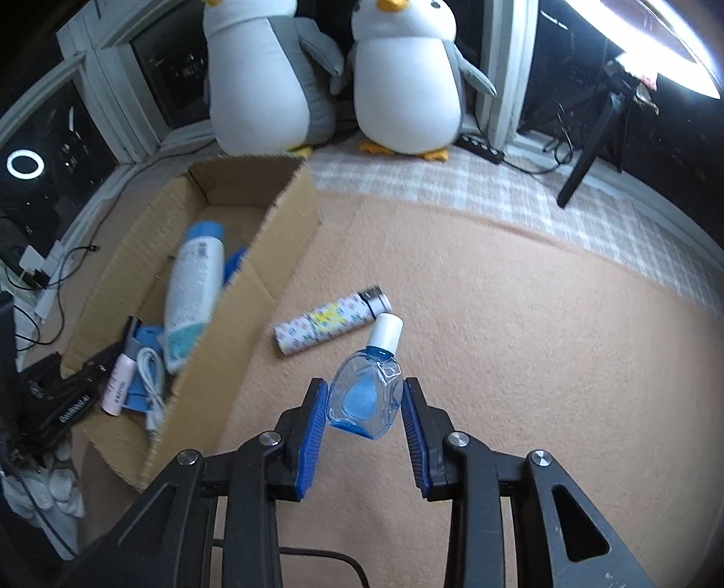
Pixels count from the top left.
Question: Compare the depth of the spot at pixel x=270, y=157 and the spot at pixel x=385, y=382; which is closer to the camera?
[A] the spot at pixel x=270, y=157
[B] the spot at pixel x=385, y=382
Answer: B

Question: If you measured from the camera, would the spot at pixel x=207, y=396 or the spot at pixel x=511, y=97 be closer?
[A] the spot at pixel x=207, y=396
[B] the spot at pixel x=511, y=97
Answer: A

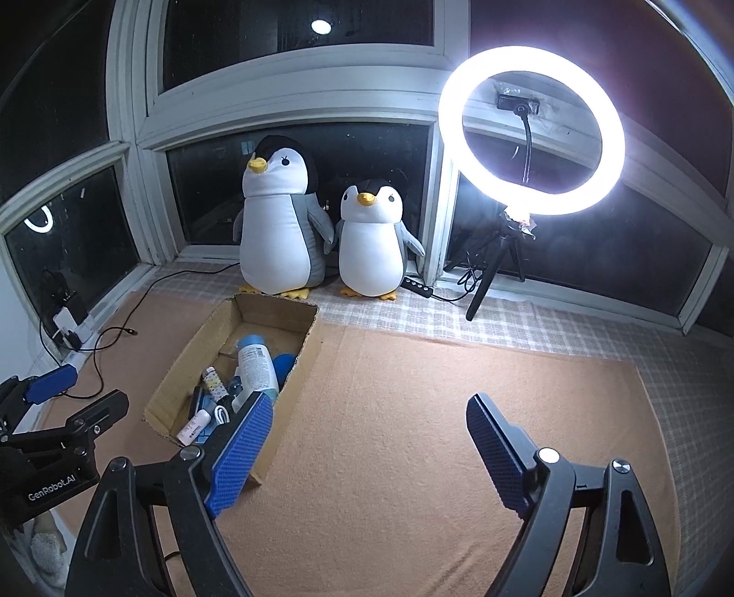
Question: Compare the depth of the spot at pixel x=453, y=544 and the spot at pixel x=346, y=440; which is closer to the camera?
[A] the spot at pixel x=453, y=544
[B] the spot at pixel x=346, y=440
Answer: A

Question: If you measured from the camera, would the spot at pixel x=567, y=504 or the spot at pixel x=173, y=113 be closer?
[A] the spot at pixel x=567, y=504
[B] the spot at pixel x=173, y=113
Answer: A

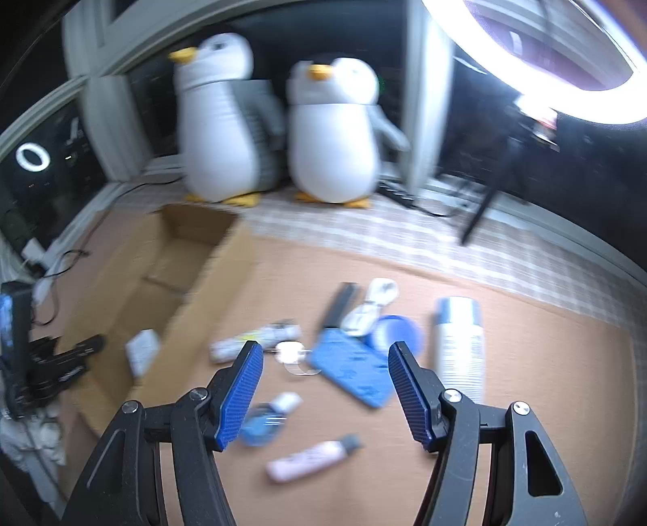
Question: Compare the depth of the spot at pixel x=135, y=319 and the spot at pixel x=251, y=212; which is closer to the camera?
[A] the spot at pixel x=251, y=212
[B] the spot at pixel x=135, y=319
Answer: B

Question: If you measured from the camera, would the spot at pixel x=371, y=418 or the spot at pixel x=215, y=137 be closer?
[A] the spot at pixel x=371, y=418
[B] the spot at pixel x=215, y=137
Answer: A

